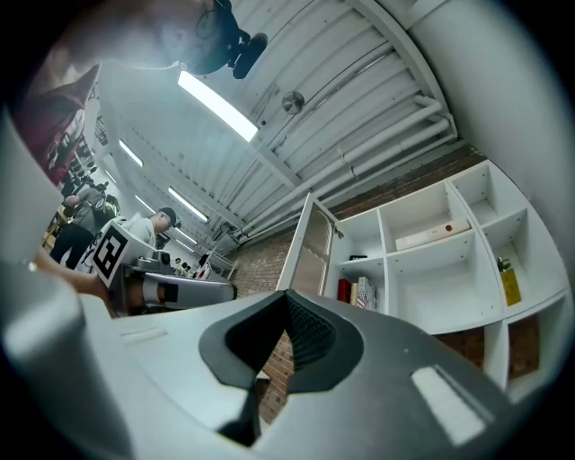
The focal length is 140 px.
Looking at this photo, would you say the door is nearer to the camera than point (x=339, y=177)? Reply YES or NO. YES
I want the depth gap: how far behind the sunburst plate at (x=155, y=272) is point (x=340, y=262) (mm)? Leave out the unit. Not found
